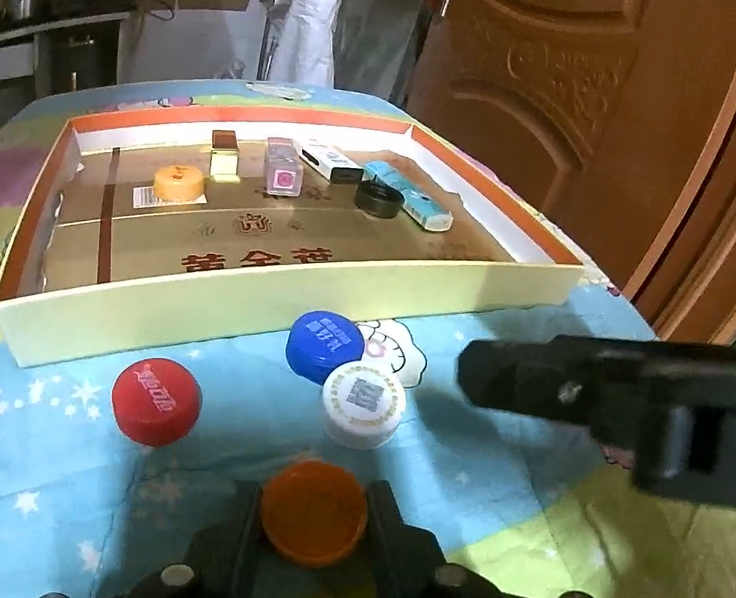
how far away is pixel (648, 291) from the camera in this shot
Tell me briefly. It's 0.568 metres away.
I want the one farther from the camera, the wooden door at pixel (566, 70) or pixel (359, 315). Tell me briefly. The wooden door at pixel (566, 70) is further.
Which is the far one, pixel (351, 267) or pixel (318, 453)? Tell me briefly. Pixel (351, 267) sits farther back.
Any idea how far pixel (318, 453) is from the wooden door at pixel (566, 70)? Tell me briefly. The distance is about 0.784 metres.
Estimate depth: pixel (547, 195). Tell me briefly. It's about 0.716 metres away.
